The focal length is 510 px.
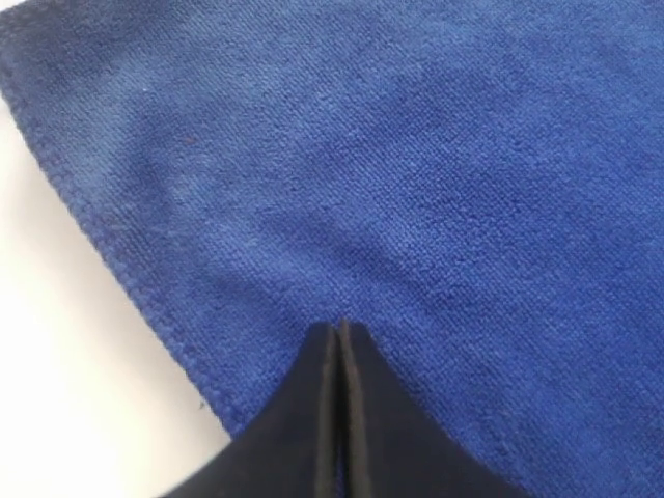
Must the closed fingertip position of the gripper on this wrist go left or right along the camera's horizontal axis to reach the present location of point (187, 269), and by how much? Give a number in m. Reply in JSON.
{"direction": "left", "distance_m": 0.036}

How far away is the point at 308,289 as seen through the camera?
12.2 centimetres

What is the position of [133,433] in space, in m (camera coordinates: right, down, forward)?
(-0.048, 0.050, 0.126)

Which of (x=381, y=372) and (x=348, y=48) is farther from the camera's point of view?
(x=348, y=48)

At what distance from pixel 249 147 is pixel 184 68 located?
0.029 meters

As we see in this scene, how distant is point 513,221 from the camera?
0.133 meters

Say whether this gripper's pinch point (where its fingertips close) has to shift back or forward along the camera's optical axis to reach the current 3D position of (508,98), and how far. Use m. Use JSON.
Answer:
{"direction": "forward", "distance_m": 0.024}

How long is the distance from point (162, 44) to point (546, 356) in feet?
0.418

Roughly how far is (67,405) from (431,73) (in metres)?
0.128

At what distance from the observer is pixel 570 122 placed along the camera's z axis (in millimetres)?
144

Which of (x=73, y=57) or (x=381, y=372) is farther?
(x=73, y=57)

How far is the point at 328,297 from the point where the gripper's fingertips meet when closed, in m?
0.015

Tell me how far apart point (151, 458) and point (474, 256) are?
0.093m

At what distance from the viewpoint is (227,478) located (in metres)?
0.063

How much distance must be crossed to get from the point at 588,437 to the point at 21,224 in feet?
0.501

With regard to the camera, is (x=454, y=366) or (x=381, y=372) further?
(x=454, y=366)

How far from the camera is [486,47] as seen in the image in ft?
0.484

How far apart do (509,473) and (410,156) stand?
7.9 centimetres

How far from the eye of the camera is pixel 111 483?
123mm

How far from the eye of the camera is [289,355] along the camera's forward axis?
4.66 inches

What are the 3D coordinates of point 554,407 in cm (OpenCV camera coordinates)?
(5.2, 4.2, 12.0)

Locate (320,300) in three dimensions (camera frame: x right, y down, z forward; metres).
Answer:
(-0.002, 0.018, 0.122)

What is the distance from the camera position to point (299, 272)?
0.124 metres

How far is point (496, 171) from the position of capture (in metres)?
0.136

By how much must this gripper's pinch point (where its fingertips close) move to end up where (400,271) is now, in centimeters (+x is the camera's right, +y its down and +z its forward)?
(1.6, -2.1, 0.6)
